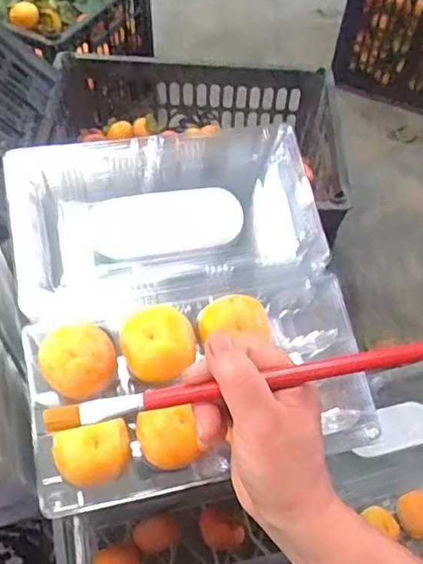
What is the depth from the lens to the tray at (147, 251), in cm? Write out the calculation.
Edges: (157, 137), (194, 488)
Physical span parallel to the image plane ≈ 29.0 cm
Span in pixels = √((194 - 157)² + (488 - 137)²) = 353 px
Focal length ≈ 550 px
Depth = focal length · physical span / span in pixels = 550 · 29.0 / 353 = 45.2 cm
